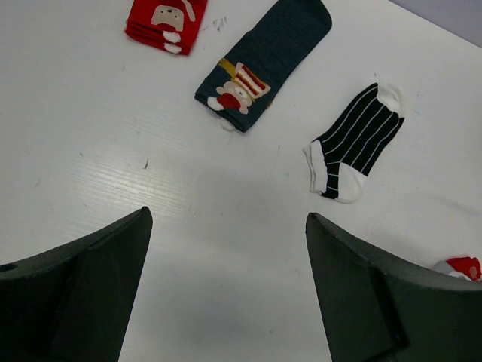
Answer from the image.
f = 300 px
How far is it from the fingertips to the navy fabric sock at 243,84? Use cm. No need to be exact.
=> 27 cm.
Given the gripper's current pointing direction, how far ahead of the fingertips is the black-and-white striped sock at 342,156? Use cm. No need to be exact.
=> 20 cm.
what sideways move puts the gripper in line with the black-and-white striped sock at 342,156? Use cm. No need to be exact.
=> Right 14 cm.
